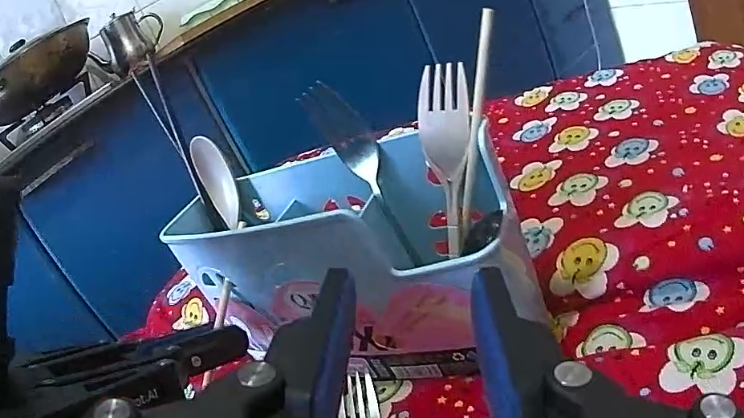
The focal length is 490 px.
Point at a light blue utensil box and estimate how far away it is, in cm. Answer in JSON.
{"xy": [410, 308], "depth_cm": 21.5}
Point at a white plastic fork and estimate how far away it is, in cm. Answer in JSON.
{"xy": [441, 95], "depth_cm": 23.7}
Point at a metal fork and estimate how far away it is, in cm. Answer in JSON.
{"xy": [357, 416], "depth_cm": 22.7}
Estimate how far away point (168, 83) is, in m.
0.746
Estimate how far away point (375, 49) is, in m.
0.979
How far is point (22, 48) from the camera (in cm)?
68.9
